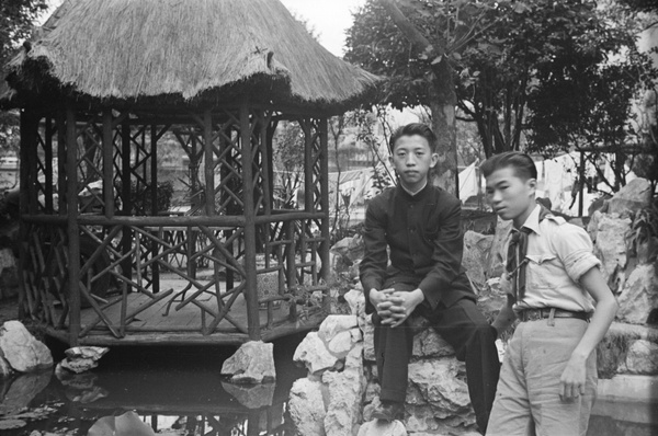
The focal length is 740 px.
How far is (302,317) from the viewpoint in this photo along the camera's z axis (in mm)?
8883

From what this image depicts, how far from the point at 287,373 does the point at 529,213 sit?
5.23 meters

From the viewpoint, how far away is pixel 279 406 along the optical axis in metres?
6.88

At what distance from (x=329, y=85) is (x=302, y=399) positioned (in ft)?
16.7

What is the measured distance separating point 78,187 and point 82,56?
1.43 meters

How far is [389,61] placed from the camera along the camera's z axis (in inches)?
547

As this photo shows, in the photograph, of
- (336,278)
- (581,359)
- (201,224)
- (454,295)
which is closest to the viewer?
(581,359)

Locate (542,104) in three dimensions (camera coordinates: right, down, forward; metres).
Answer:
(4.43, -2.36, 15.39)

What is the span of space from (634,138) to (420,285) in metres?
13.0

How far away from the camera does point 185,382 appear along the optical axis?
779 cm

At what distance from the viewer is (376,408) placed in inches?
176

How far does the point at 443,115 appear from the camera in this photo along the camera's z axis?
33.8ft

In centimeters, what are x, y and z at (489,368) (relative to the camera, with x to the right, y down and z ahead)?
(84, 79, 386)

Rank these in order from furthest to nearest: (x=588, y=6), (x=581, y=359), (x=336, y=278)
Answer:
(x=588, y=6)
(x=336, y=278)
(x=581, y=359)

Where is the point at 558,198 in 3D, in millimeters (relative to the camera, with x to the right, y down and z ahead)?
(6702, -560, 21594)

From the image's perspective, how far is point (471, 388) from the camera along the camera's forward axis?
3.90 m

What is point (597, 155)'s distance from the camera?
50.1 feet

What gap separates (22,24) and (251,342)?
7.27 meters

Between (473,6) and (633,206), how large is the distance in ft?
11.3

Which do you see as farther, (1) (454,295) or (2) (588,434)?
(2) (588,434)

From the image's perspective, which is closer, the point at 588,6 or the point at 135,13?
the point at 135,13

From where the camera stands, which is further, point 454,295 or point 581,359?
point 454,295

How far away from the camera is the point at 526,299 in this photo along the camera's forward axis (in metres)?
3.26
